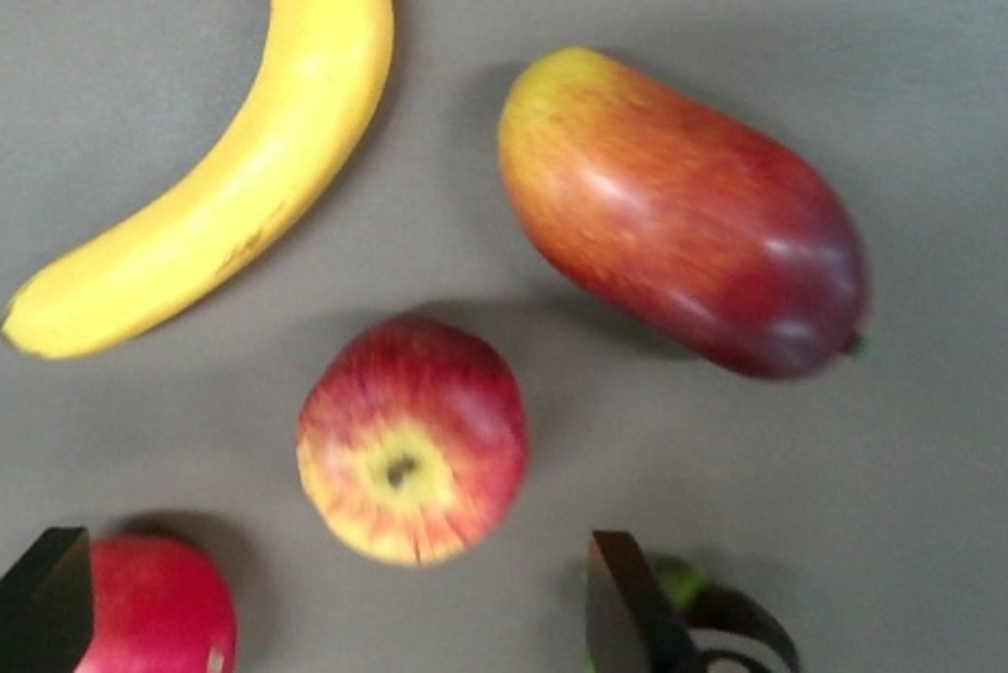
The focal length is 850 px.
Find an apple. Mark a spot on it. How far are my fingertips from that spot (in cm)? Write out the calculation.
Where the fingertips would meet: pixel (339, 576), depth ≈ 16.4 cm
Apple: pixel (412, 441), depth ≈ 23.8 cm
Ahead = object depth - fingertip depth = 23.8 - 16.4 = 7.4 cm
Right of the fingertips ≈ 1.6 cm
Down from the fingertips ≈ -1.1 cm
Distance = √(ahead² + right² + down²) = √(7.4² + 1.6² + (-1.1)²) = 7.7 cm
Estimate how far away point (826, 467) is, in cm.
28.8
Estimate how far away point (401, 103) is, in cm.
28.6
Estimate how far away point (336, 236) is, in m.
0.297
